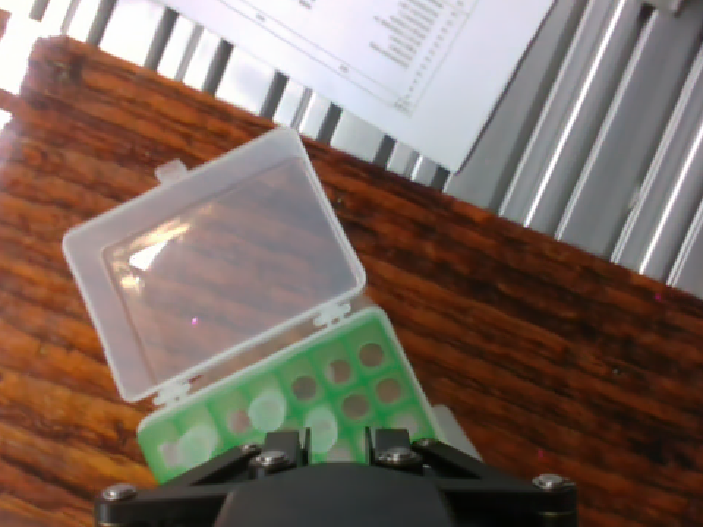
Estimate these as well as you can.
Question: Depth reading at the point at [293, 338]? I need it in metres. Digits only.
Answer: 0.319

Question: I need the actual distance from the point at [18, 308] to the point at [286, 314], not the on-screen one. I need it in metres. Digits only.
Answer: 0.173

Question: What distance separates the point at [18, 308] from the camera? I need it in metres. Digits only.
Answer: 0.429

Question: Could you check if the point at [82, 369] is closer to the camera than 0.29 meters? (Y/N)
Answer: N.

Question: What's the camera depth reading for the point at [79, 180]? I need it in metres. Digits only.
Answer: 0.426

